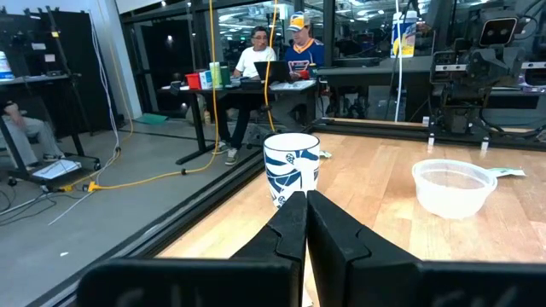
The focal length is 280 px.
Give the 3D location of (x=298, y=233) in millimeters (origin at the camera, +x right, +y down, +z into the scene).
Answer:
(6, 20, 70)

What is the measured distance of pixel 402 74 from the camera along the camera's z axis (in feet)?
3.239

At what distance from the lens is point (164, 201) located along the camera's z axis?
2277 mm

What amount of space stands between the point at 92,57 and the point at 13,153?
64.75 inches

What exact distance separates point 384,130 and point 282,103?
237.5cm

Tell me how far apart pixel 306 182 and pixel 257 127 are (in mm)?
3165

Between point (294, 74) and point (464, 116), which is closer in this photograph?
point (464, 116)

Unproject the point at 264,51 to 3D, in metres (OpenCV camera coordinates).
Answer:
(-0.123, -1.120, 2.944)

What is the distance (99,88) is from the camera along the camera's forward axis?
12.568 ft

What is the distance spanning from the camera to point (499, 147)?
2.024 ft

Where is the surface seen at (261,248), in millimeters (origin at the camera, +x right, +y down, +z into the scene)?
(-3, 21, 62)

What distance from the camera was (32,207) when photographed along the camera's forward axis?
2326 millimetres

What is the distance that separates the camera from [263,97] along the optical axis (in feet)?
8.410

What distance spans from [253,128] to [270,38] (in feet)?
3.645

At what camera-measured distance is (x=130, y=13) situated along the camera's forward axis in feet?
13.932

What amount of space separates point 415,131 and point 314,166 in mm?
443

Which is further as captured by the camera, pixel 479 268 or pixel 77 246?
pixel 77 246

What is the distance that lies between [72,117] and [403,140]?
3.912 meters

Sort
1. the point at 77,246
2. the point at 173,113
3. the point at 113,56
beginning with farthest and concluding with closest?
the point at 173,113
the point at 113,56
the point at 77,246

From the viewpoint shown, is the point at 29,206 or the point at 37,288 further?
the point at 29,206

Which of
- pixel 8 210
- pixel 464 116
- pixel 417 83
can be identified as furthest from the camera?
pixel 8 210

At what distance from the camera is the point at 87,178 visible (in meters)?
2.826

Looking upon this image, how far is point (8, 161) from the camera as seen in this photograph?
3169 mm
